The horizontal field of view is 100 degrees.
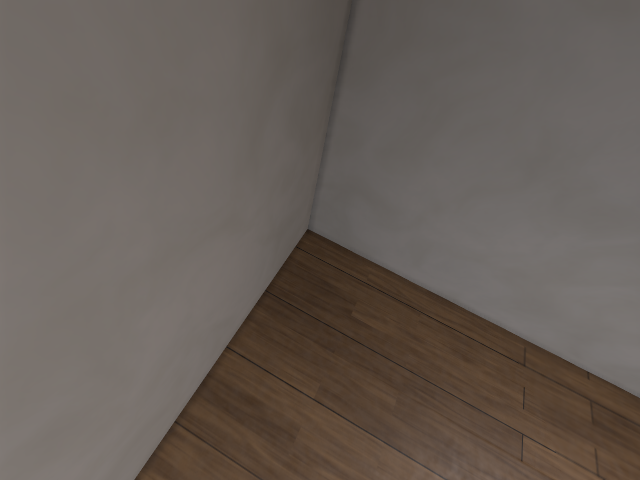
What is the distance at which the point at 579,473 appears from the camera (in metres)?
1.549

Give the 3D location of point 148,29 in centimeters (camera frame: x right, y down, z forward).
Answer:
(-26.2, -32.1, 41.3)

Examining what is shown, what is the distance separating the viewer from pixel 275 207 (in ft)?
4.220

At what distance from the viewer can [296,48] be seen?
2.662 ft

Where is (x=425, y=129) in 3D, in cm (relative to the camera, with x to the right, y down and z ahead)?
(47.3, -49.6, 121.5)

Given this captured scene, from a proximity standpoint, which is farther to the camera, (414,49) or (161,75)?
(414,49)

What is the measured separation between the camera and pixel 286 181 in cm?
125.8

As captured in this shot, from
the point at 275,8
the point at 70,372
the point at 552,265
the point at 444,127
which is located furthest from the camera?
the point at 552,265

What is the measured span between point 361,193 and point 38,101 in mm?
1463

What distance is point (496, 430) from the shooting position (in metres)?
1.605

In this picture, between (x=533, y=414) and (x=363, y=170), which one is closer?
(x=363, y=170)

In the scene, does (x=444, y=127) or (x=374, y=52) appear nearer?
(x=374, y=52)

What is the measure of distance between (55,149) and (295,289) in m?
1.607

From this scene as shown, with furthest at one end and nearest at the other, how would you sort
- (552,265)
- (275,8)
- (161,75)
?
1. (552,265)
2. (275,8)
3. (161,75)

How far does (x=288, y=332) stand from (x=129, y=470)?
0.928 metres

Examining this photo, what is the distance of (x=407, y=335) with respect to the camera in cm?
184.0

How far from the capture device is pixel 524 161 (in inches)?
44.33

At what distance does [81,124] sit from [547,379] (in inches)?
102.47

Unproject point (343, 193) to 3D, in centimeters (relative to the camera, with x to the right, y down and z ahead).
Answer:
(15.0, -29.8, 173.3)

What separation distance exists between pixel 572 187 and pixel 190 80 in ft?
4.663

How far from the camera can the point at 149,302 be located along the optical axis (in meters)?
0.735

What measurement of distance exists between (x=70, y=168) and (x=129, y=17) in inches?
9.18

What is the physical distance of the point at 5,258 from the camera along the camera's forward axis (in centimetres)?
38.2
